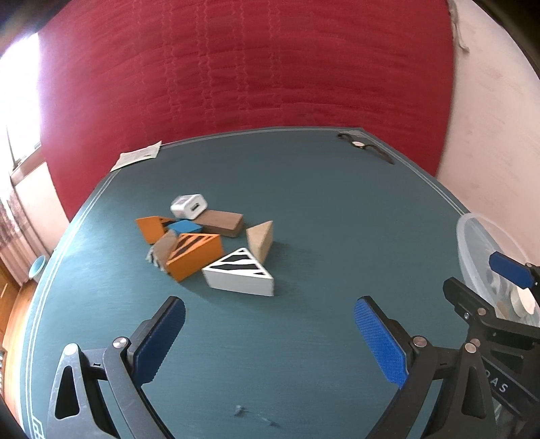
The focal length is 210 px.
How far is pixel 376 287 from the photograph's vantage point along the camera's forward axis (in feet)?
0.587

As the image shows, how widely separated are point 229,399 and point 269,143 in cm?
47.6

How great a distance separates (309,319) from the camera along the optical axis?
16.1 centimetres

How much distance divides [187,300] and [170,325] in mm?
93

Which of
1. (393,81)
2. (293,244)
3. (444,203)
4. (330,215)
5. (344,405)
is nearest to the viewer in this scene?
(344,405)

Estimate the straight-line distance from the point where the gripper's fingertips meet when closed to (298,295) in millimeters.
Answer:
56

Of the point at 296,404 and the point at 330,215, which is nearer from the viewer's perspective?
the point at 296,404

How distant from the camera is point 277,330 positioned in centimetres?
15.5

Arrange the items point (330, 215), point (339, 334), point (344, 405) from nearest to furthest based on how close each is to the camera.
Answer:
1. point (344, 405)
2. point (339, 334)
3. point (330, 215)

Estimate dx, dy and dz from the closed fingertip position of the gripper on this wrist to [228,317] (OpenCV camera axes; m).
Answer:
(-0.036, 0.032, 0.033)

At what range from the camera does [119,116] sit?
1.425 ft

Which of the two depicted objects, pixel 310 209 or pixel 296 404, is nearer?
pixel 296 404

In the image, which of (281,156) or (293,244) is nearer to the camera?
(293,244)

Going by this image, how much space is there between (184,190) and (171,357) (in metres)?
0.255

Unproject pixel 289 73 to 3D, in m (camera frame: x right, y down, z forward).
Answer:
(0.051, -0.467, 0.461)

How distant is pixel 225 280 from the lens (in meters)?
0.170

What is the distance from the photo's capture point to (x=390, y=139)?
62.4 cm

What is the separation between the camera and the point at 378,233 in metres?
0.232

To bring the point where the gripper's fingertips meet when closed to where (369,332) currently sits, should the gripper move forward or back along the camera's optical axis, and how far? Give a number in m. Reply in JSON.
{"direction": "back", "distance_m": 0.042}

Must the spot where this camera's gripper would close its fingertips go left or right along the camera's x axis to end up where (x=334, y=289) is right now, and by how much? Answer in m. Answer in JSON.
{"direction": "right", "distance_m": 0.059}

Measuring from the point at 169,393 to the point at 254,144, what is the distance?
1.565 feet

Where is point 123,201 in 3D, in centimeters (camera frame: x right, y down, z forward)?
(-26.7, -6.4, 30.4)

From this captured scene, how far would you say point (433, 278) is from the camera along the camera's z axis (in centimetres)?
17.8

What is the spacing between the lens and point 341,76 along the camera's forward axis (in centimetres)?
47.2

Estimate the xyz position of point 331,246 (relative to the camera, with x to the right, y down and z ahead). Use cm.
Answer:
(6.5, 1.0, 21.8)

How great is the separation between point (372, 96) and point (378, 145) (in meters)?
0.227

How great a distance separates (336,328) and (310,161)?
1.018 feet
